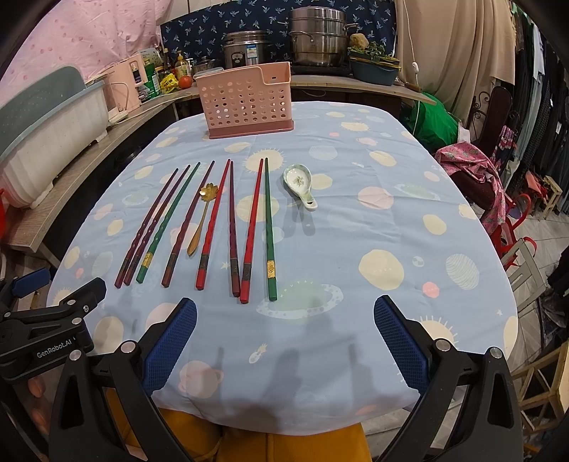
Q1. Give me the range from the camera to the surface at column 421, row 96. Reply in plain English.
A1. About 68.0 cm.

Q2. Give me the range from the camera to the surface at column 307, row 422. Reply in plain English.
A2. About 12.1 cm.

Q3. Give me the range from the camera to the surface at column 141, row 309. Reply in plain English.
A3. About 18.7 cm.

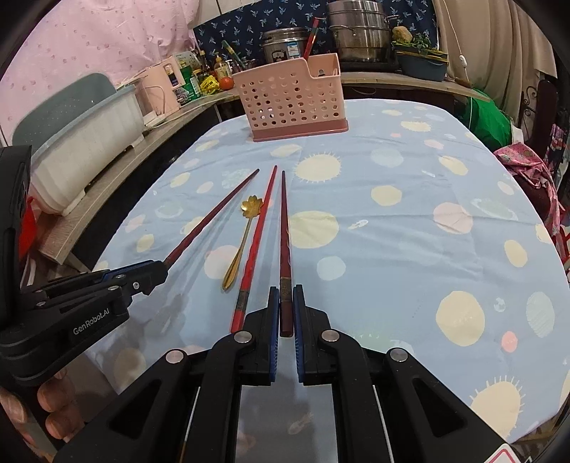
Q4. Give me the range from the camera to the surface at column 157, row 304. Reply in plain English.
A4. About 19.8 cm.

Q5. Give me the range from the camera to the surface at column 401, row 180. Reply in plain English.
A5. About 23.4 cm.

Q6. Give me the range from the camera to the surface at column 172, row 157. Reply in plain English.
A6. About 67.4 cm.

